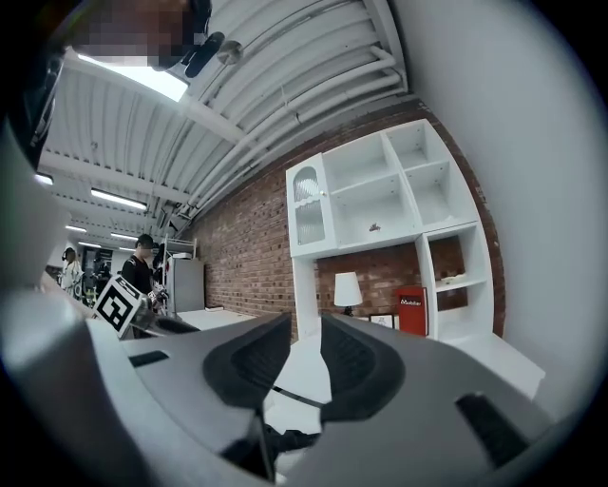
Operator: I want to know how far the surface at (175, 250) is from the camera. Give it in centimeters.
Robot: 244.0 centimeters
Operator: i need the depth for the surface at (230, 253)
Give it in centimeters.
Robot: 185.2 centimeters
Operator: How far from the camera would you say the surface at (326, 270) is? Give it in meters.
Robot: 1.078 meters
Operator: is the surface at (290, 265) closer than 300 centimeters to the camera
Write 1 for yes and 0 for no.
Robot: 1
